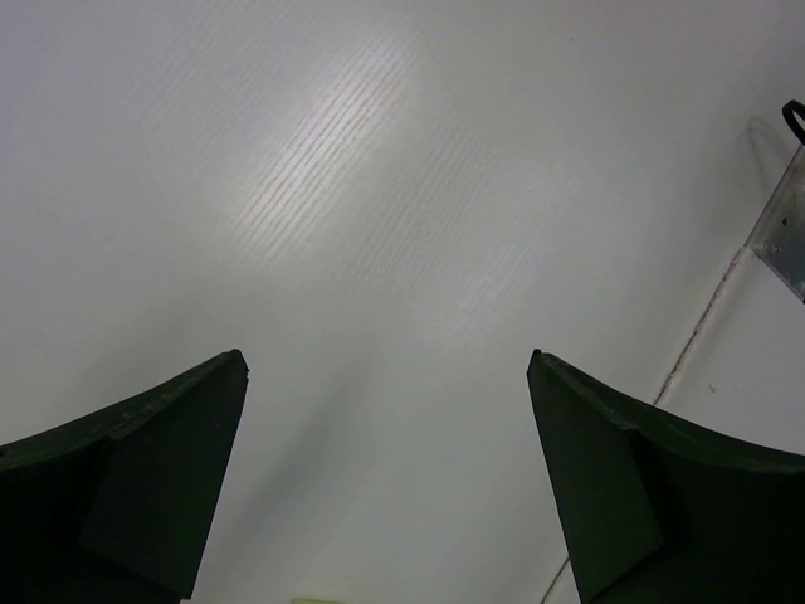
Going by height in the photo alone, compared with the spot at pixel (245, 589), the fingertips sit higher.
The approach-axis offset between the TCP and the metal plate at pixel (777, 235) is 9.3 inches.
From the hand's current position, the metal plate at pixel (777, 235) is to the right.
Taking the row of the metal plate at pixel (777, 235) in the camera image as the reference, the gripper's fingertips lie below it.
